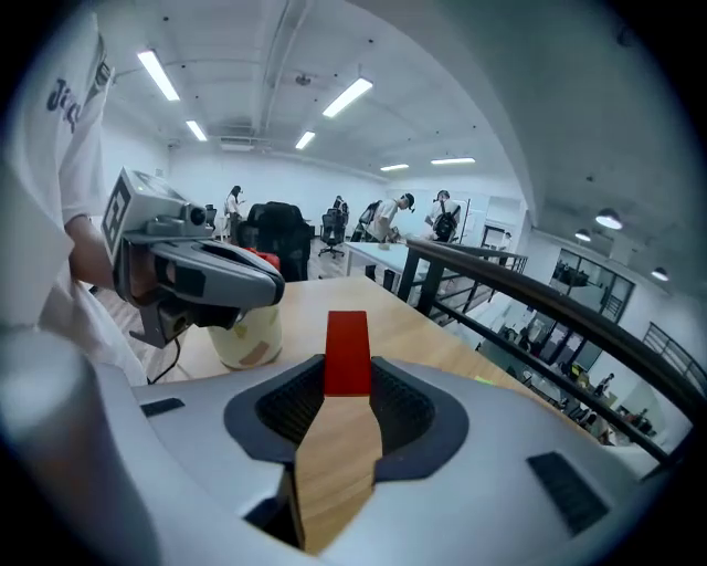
The spot at (x=238, y=317) appears at a camera distance of 14.7 cm.
In camera coordinates, the spot at (x=283, y=170) has a depth of 472.3 cm.
Of the spot at (x=234, y=150) and the spot at (x=400, y=322), the one farther from the camera is the spot at (x=234, y=150).
